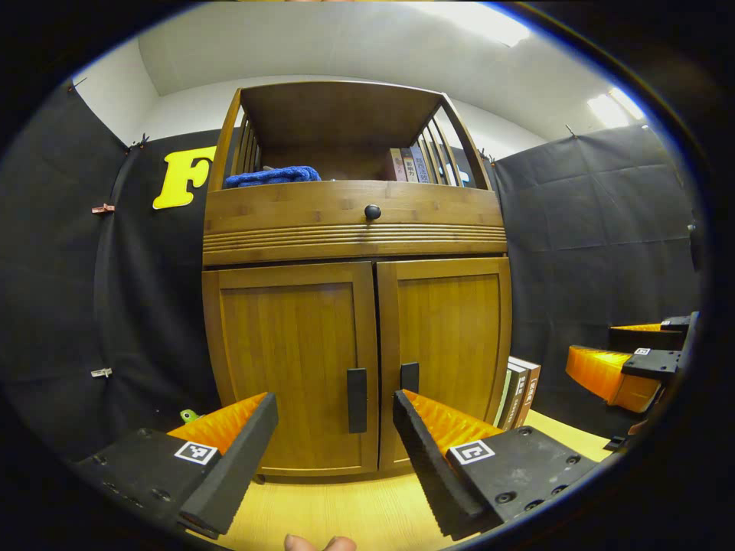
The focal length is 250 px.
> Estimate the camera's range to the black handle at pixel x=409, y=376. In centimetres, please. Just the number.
35.9
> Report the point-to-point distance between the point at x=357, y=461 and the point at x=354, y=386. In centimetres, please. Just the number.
23.7
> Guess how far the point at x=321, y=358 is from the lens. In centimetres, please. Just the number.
36.1
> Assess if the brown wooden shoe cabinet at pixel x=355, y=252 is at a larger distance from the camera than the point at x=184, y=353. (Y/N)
N.
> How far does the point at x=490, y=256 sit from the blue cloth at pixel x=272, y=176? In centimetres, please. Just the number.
45.9
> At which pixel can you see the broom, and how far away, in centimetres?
No broom visible.
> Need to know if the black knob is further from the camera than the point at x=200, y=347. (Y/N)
N.
